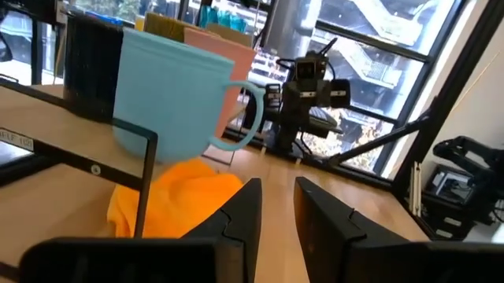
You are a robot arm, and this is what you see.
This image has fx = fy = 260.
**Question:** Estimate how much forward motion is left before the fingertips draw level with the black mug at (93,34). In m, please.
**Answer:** 0.132

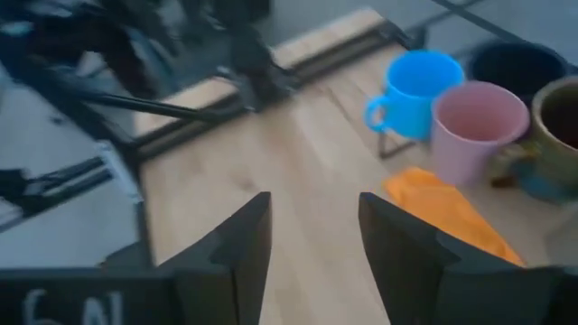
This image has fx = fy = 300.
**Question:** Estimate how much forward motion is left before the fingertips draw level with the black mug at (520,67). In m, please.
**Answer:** 0.285

